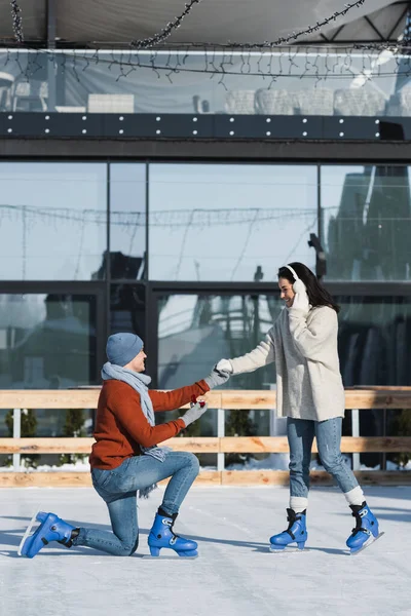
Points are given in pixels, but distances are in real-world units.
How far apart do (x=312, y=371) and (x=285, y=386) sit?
0.27 meters

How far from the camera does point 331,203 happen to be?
580 inches

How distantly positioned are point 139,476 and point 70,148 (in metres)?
8.46

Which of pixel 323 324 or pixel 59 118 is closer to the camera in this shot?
pixel 323 324

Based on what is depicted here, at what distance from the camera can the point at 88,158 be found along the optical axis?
14.6 m

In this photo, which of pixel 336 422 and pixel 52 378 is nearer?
pixel 336 422

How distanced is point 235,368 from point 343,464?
0.84 metres

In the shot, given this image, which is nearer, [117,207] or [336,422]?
[336,422]

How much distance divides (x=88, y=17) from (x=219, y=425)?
7.09m

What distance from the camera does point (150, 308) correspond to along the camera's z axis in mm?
14344

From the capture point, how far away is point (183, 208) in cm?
1463

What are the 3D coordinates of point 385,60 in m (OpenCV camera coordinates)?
(2.22, -3.06, 14.81)

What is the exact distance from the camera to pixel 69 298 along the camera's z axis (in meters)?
14.3

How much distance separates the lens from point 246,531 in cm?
812

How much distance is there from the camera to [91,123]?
1433cm

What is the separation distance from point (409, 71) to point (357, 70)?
0.64 m

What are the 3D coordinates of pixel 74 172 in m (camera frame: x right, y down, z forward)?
(-1.59, -1.64, 14.57)

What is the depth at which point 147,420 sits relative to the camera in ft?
21.5

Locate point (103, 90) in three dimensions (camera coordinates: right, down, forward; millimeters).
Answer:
(-1235, -2625, 14516)

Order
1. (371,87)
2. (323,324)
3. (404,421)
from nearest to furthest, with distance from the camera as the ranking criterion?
(323,324)
(404,421)
(371,87)

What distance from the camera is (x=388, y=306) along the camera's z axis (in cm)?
1462

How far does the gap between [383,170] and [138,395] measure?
8873mm

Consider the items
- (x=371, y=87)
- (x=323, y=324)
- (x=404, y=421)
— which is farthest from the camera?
(x=371, y=87)
